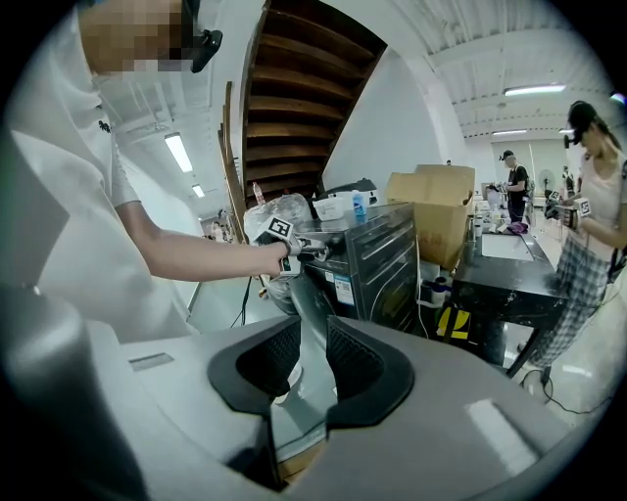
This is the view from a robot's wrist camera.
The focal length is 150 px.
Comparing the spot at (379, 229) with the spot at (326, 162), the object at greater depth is the spot at (326, 162).
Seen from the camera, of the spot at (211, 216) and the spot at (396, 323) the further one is the spot at (211, 216).
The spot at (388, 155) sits 1.41 m from the camera.
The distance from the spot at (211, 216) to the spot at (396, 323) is 4.47 m.
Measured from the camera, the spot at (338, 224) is 0.53 m away.
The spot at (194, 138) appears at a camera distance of 1.65 m.
